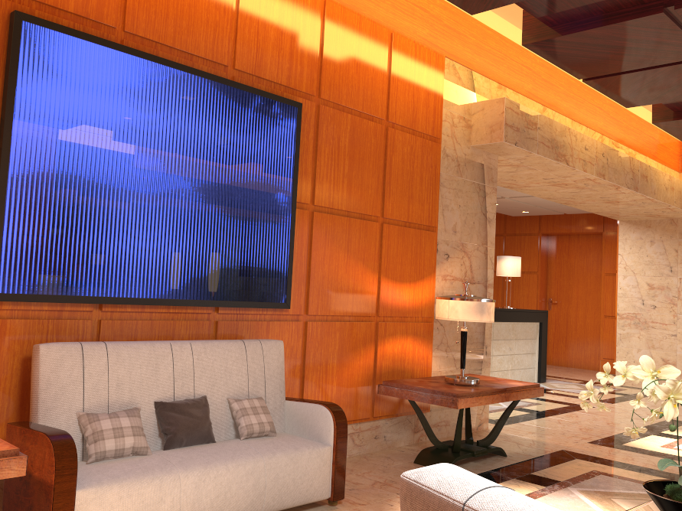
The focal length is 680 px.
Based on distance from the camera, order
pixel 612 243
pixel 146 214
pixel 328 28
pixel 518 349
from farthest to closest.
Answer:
pixel 612 243, pixel 518 349, pixel 328 28, pixel 146 214

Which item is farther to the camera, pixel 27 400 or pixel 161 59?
pixel 161 59

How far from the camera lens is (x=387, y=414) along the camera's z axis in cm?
557

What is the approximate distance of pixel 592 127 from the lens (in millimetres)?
8583

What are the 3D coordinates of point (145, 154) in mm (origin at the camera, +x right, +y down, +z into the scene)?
(-1125, -580, 3864)

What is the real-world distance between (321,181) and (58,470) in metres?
2.81

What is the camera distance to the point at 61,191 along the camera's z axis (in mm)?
3503

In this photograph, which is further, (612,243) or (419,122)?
(612,243)

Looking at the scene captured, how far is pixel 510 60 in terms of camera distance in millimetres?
7089

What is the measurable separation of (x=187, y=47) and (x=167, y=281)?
1.45 meters

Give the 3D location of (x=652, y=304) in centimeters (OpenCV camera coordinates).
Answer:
(507, 79, 1123)

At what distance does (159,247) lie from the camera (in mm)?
3937

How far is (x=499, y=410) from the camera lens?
7957mm

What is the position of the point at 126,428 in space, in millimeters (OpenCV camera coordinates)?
(-1056, 850, 3337)

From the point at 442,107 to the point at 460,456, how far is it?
3032 mm

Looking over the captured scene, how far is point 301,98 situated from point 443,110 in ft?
6.09

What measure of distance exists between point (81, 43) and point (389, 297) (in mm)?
3078

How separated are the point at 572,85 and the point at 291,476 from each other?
6.28m

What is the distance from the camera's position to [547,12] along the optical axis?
4938 mm

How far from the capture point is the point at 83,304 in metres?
3.65

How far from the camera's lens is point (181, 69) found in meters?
4.03

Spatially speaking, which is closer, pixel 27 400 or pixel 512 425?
pixel 27 400

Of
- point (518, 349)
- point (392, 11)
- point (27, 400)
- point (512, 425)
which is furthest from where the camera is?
point (518, 349)
